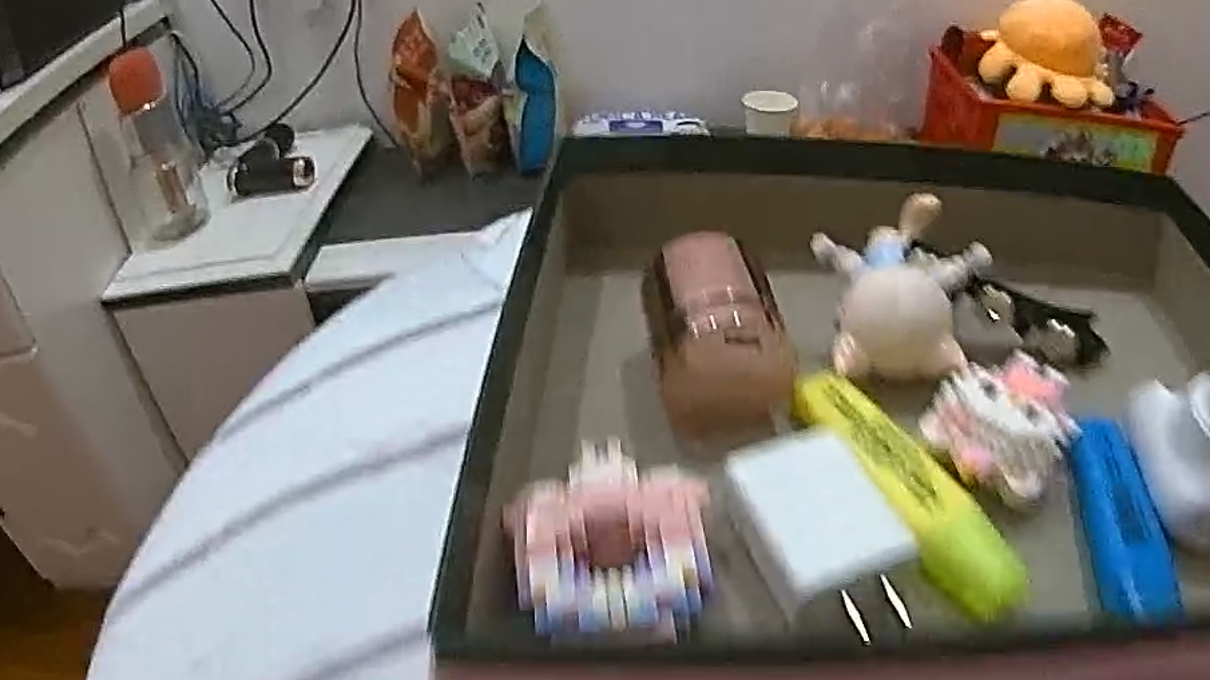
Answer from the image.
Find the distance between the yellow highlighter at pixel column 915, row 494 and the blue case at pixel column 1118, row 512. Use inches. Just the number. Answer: 2.7
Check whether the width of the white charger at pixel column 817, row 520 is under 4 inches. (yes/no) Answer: yes
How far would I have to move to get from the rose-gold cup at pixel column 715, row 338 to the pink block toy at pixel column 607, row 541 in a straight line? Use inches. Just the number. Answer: 2.9
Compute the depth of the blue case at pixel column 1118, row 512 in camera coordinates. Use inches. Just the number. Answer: 9.6
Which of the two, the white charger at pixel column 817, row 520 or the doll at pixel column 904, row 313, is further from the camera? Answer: doll
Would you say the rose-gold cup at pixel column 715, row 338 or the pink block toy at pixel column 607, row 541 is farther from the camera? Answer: rose-gold cup
